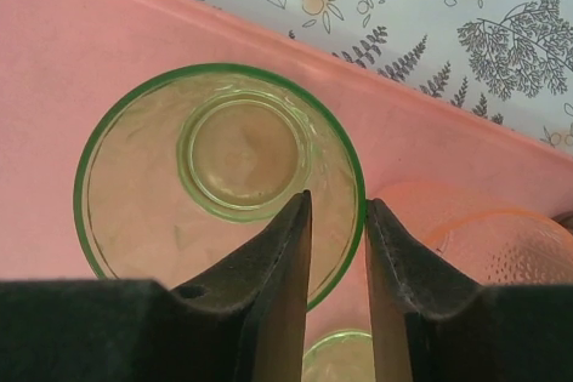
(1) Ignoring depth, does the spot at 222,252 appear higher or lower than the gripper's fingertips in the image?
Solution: lower
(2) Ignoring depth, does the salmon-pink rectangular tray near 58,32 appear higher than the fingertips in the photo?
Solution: yes
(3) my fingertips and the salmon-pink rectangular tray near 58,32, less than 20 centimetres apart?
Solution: yes
